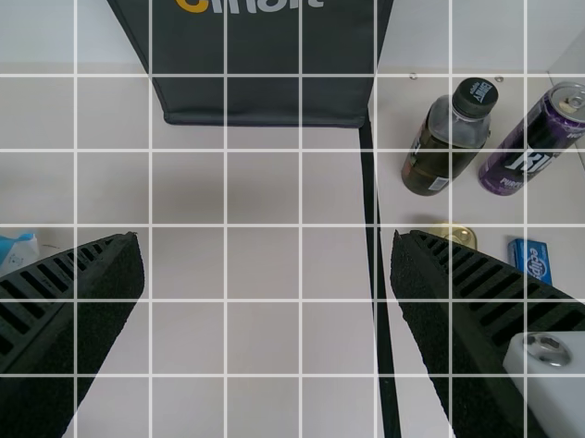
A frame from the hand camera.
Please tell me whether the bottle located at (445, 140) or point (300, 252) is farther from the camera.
Point (300, 252) is further away.
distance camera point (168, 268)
Point (168, 268) sits about 452 millimeters away.
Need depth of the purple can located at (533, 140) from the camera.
It's 397 millimeters away.
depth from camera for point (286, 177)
Depth: 507 millimeters.
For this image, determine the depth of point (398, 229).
478 millimeters.
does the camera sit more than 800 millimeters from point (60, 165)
No
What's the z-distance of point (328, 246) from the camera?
Close to 467 millimeters.
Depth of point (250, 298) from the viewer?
437 millimeters or so.
